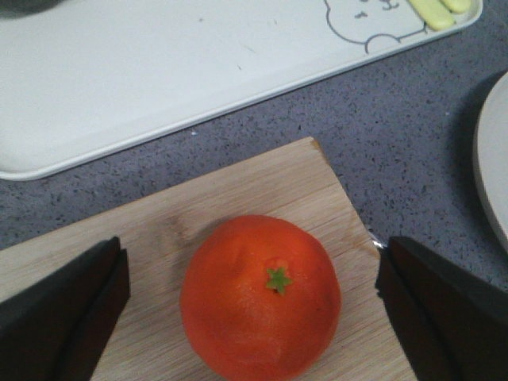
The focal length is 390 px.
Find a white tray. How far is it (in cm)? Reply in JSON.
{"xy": [103, 77], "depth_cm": 25.5}
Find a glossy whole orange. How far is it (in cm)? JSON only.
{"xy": [259, 297], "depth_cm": 14.8}
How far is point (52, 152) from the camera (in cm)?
23.1
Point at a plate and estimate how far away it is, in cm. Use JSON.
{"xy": [490, 136], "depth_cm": 27.3}
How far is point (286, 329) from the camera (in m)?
0.15
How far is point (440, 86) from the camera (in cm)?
29.1
